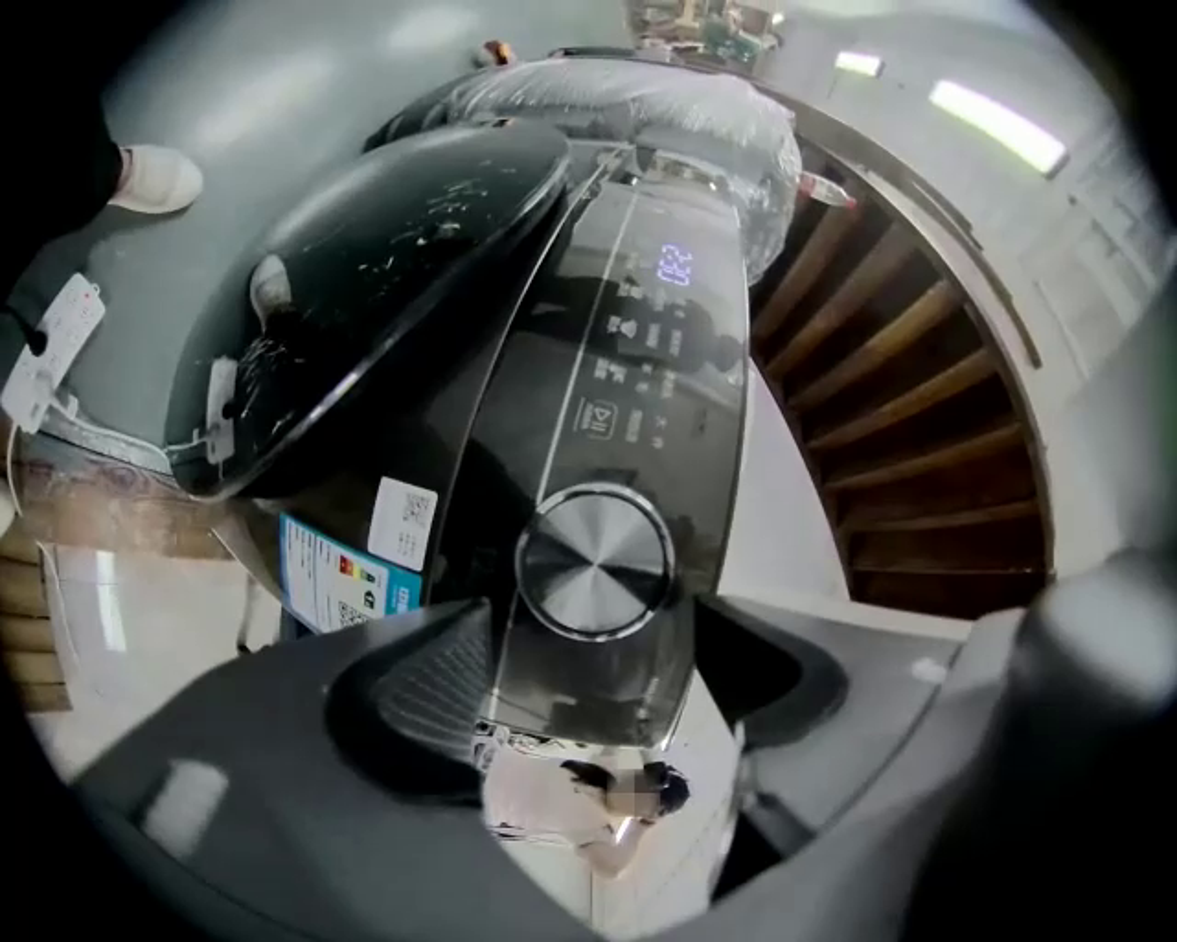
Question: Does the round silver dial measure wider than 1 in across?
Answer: Yes.

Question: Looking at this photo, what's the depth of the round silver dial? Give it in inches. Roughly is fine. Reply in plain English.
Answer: From the look of it, the round silver dial is 4 in from the camera.

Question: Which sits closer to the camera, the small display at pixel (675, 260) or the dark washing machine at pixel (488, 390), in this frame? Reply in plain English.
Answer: For the small display at pixel (675, 260) versus the dark washing machine at pixel (488, 390), closer to the camera is the dark washing machine.

